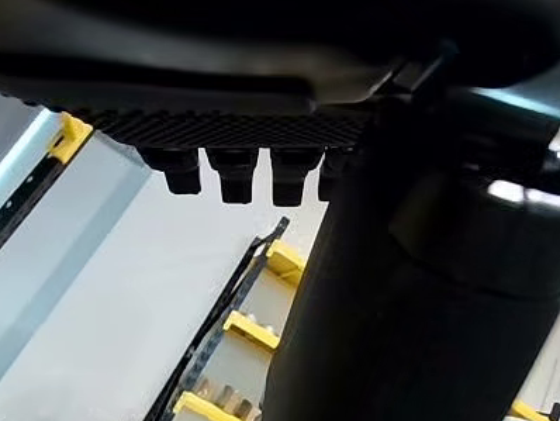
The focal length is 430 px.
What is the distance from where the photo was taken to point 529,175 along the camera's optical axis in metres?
0.052

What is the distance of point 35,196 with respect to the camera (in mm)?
728

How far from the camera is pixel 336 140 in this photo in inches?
3.00

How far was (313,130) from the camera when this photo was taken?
7.6 centimetres

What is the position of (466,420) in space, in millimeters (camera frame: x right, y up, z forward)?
(27, -30, 61)

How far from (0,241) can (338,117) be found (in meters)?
0.806

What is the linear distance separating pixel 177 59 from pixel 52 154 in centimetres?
78.4

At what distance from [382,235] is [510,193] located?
0.64 inches

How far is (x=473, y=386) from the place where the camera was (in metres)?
0.059

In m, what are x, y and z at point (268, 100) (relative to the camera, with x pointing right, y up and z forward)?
(-0.002, 0.016, 0.062)

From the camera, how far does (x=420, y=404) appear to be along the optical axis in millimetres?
60

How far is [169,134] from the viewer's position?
81 millimetres

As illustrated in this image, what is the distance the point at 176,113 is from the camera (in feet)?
0.232

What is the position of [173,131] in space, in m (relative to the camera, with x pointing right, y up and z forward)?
(-0.020, 0.015, 0.080)

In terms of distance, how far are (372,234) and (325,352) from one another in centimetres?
2.1

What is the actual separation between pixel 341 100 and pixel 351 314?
0.031 metres

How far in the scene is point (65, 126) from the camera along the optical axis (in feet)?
2.475

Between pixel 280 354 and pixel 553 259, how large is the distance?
0.049m
